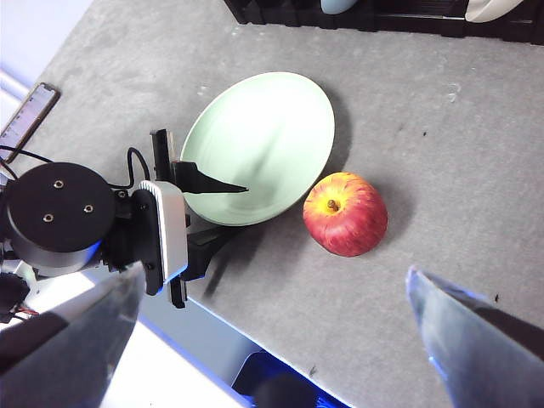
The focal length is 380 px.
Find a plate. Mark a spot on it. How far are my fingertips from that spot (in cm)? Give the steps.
Where the fingertips would meet: pixel (278, 276), depth ≈ 13.4 cm
Plate: pixel (265, 144), depth ≈ 46.6 cm
Ahead = object depth - fingertip depth = 46.6 - 13.4 = 33.2 cm
Right of the fingertips ≈ -1.6 cm
Down from the fingertips ≈ -9.7 cm
Straight-line distance = sqrt(ahead^2 + right^2 + down^2) = sqrt(33.2^2 + (-1.6)^2 + (-9.7)^2) = 34.6 cm
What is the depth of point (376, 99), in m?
0.424
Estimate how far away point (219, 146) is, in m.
0.497
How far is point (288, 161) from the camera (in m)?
0.440
